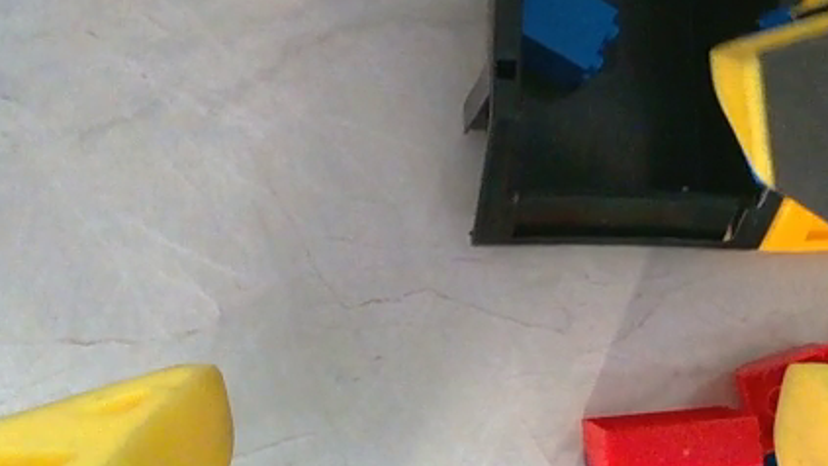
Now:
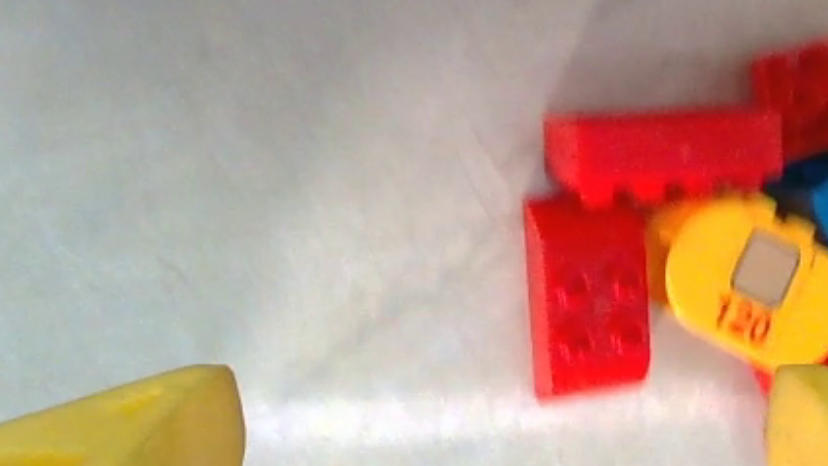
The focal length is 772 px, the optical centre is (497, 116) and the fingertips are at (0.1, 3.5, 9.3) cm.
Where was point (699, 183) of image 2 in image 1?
out of view
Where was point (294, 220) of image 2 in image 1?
out of view
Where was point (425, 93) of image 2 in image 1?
[495, 402]
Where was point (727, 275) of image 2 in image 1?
out of view
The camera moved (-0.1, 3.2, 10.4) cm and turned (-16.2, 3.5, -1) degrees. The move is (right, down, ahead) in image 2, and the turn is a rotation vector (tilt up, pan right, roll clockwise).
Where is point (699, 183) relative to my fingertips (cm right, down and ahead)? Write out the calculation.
Same point in image 1: out of view, so can't triangulate
Estimated depth ≈ 22.0 cm
Right of the camera = (x - centre x) · depth / focal length = (699 - 497) · 22.0 / 772 = 5.8 cm
Down from the camera = (y - centre y) · depth / focal length = (183 - 116) · 22.0 / 772 = 1.9 cm
Offset = (right, down, depth) - fingertips = (5.8, 1.9, 22.0) - (0.1, 3.5, 9.3) = (5.7, -1.6, 12.7) cm
Between the fingers? no
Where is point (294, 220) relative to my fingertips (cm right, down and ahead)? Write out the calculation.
Same point in image 1: out of view, so can't triangulate
Estimated depth ≈ 22.0 cm
Right of the camera = (x - centre x) · depth / focal length = (294 - 497) · 22.0 / 772 = -5.8 cm
Down from the camera = (y - centre y) · depth / focal length = (220 - 116) · 22.0 / 772 = 3.0 cm
Offset = (right, down, depth) - fingertips = (-5.8, 3.0, 22.0) - (0.1, 3.5, 9.3) = (-5.9, -0.5, 12.7) cm
Between the fingers? no
